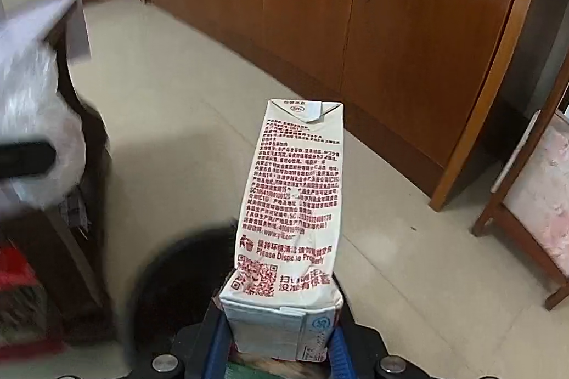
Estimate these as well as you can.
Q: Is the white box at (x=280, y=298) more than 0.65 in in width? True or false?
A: True.
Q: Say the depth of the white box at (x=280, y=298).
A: 3.9 in.
